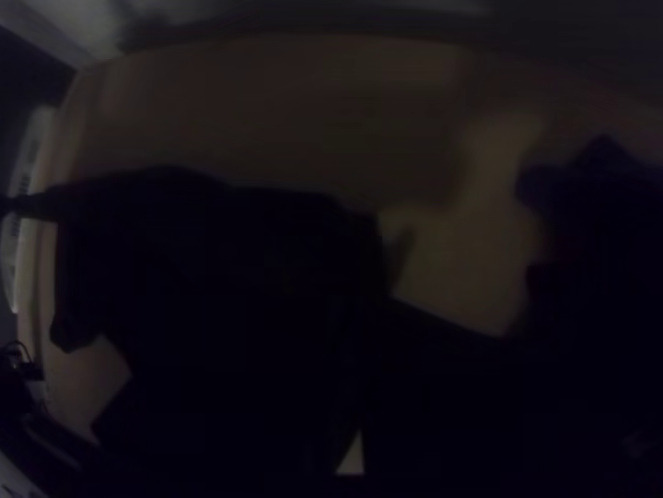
Guess how far the spot at pixel (476, 288) is from the lens. Round it.
=> Approximately 17 centimetres
Guess how far the spot at pixel (297, 88) is from the lens. Round it.
=> Approximately 22 centimetres
Guess how far the spot at pixel (462, 222) is from the lens. Round it.
=> Approximately 17 centimetres
Guess how far the spot at pixel (261, 185) is from the lens. Round it.
=> Approximately 22 centimetres
Guess how far the spot at pixel (505, 246) is from the lens. Round it.
=> Approximately 16 centimetres
Guess how far the spot at pixel (250, 93) is from the lens. Round it.
=> Approximately 24 centimetres
Is the spot at pixel (509, 290) less than 10 centimetres from the camera?
=> No
